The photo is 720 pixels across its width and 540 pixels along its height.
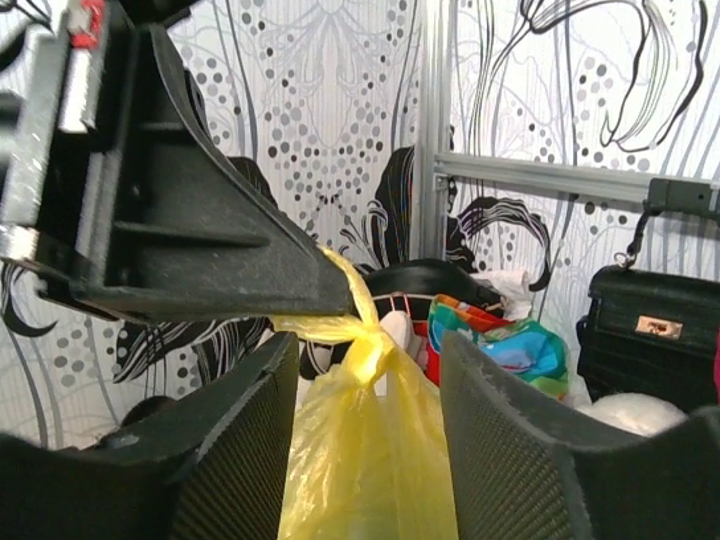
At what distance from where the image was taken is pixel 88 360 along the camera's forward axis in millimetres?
657

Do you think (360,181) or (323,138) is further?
(360,181)

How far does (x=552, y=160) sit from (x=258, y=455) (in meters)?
0.672

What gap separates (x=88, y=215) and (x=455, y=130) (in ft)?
2.368

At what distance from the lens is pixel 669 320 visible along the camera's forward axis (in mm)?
515

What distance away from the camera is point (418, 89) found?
827 mm

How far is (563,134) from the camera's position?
66.3 centimetres

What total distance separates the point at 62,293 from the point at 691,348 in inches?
21.10

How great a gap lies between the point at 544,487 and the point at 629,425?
52.1 cm

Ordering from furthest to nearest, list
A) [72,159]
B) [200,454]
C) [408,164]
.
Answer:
[408,164] > [72,159] > [200,454]

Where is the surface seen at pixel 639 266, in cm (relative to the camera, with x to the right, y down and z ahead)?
(32.9, -0.4, 59.7)

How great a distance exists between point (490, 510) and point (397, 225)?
0.810 metres

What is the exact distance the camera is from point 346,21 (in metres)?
0.725

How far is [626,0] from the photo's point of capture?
1.863 feet

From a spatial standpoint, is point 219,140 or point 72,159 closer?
point 72,159

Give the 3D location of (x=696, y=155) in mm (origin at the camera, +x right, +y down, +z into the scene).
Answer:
(358, -122, 537)

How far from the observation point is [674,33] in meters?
0.534

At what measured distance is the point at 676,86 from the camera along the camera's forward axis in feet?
1.775

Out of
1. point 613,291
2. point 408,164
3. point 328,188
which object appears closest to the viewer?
point 613,291

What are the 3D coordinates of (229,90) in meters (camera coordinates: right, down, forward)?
(-0.167, -0.230, 0.663)

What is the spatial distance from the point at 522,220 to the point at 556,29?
252 mm

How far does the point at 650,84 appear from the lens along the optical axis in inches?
22.12

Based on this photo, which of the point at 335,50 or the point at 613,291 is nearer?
the point at 613,291
